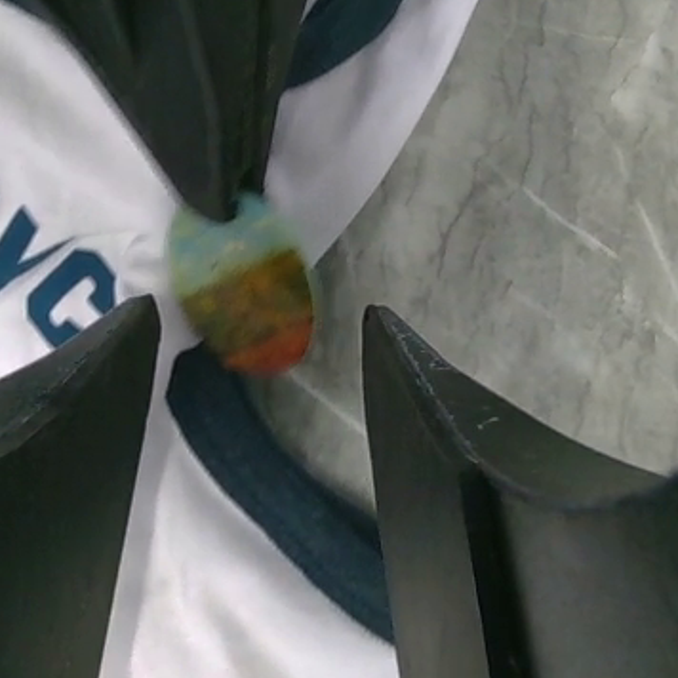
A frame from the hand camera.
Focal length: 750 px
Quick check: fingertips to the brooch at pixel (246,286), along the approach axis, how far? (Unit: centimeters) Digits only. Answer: 1
